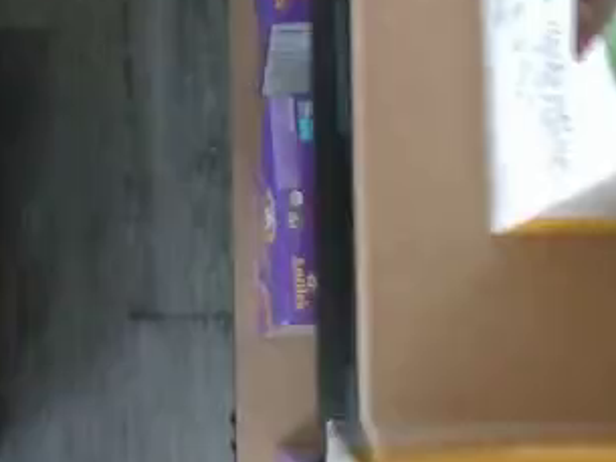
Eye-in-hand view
* **farther object (the spot at (429, 51) | the spot at (5, 138)):** spot at (5, 138)
* **farther object (the spot at (229, 126) | the spot at (511, 226)):** spot at (229, 126)
* **farther object (the spot at (402, 49) | the spot at (67, 432)):** spot at (67, 432)
* **camera-to-spot at (421, 156) distance (cm):** 27.0
